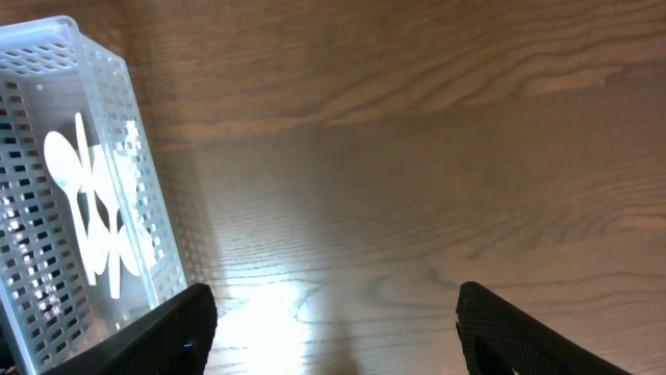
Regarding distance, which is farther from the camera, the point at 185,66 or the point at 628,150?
the point at 628,150

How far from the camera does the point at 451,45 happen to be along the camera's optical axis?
363mm

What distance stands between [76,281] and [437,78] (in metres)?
0.446

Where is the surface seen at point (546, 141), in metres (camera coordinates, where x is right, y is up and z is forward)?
(0.249, 0.051, 0.384)

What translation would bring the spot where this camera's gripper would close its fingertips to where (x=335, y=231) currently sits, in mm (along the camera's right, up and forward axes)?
(7, -17, 290)

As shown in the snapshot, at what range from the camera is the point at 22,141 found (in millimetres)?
326

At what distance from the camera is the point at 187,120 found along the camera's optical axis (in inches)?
14.11

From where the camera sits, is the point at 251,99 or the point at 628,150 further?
the point at 628,150

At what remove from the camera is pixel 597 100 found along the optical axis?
1.250ft

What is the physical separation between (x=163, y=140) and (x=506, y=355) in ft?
1.213

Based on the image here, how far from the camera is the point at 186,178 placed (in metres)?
0.367

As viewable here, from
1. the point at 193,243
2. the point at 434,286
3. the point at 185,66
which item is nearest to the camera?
the point at 185,66

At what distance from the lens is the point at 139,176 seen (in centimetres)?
32.5

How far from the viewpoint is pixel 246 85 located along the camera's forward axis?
0.357 m

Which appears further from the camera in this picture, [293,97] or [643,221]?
[643,221]

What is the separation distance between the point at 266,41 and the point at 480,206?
11.80 inches

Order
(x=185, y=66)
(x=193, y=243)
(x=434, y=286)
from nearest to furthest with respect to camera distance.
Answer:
(x=185, y=66)
(x=193, y=243)
(x=434, y=286)

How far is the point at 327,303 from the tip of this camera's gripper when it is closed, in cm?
31.9

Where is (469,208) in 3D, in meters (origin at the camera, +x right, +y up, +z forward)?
(0.162, -0.027, 0.390)

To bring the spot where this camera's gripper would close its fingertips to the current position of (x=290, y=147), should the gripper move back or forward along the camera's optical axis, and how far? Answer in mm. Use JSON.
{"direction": "forward", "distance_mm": 274}

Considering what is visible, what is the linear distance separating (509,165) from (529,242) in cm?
9.7

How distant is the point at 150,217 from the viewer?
0.330 m

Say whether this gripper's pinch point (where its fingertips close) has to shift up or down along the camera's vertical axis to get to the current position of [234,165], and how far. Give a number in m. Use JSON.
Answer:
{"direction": "up", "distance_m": 0.057}

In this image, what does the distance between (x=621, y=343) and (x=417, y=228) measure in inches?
12.29

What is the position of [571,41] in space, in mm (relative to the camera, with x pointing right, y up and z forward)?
(268, 160, 370)

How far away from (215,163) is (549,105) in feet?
1.242

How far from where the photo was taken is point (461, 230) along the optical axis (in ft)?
1.291
